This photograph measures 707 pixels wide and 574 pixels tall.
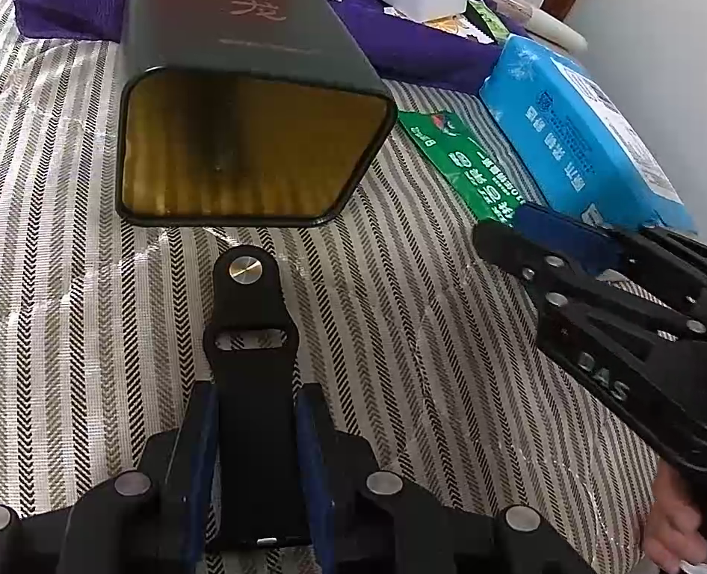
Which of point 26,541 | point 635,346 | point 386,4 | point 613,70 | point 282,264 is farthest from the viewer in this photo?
point 613,70

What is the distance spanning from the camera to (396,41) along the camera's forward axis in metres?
0.236

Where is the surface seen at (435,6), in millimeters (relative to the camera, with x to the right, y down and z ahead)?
(69, -199, 286)

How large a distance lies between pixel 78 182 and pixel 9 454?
0.096 metres

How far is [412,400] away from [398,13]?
281 millimetres

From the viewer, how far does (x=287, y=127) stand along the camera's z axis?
12.4cm

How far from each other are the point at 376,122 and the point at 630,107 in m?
0.723

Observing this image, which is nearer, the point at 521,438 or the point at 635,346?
the point at 635,346

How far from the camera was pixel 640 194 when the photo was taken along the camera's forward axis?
201mm

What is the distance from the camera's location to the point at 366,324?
15.8 centimetres

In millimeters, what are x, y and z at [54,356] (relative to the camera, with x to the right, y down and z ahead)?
(-82, 20, 107)

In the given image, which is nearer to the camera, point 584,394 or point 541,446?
point 541,446

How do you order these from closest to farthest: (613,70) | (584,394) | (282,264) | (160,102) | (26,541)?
1. (26,541)
2. (160,102)
3. (282,264)
4. (584,394)
5. (613,70)

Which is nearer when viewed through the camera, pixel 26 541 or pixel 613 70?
pixel 26 541

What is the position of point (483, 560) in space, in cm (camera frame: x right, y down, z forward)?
(2.6, 4.8, 7.0)

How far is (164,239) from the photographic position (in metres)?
0.140

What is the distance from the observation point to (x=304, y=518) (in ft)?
0.353

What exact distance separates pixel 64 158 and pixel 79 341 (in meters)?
0.075

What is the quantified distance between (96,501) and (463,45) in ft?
0.967

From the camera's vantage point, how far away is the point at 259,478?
0.362 feet

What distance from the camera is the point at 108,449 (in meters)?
0.102

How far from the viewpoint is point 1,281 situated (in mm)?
108

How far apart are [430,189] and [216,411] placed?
14.8 centimetres
